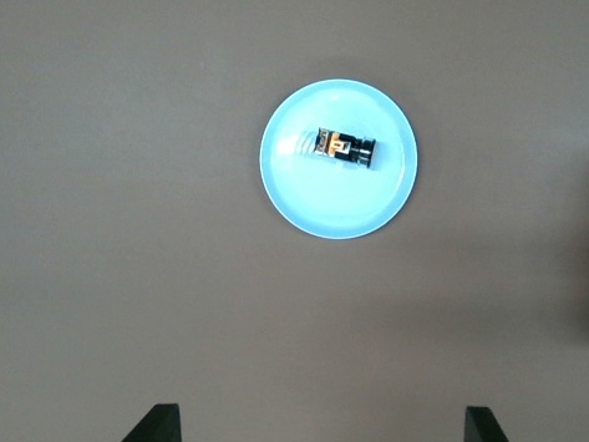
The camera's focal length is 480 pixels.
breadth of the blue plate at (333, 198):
184 millimetres
